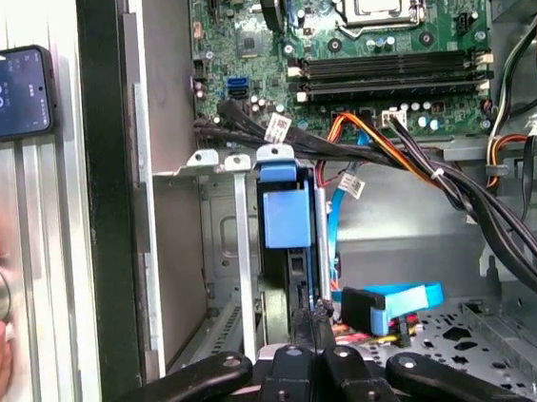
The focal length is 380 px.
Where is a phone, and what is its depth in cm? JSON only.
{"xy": [16, 92], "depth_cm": 33.3}
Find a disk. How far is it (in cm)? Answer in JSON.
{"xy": [288, 216], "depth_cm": 17.6}
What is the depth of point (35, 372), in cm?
35.0
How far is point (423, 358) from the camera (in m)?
0.116
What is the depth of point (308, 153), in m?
0.258
